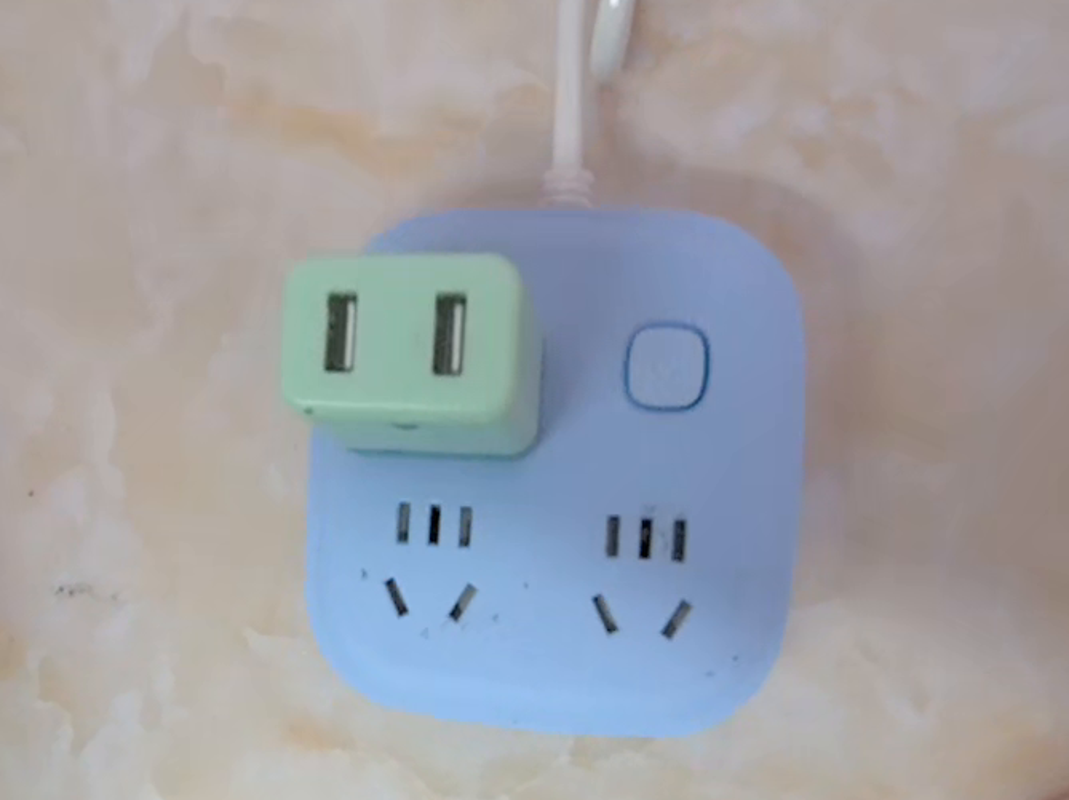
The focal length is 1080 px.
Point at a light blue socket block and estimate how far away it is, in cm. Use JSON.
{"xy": [524, 661], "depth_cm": 21.1}
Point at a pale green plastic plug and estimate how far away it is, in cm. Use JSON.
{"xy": [408, 329], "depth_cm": 17.3}
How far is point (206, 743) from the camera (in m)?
0.256
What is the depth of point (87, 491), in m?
0.265
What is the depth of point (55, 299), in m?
0.269
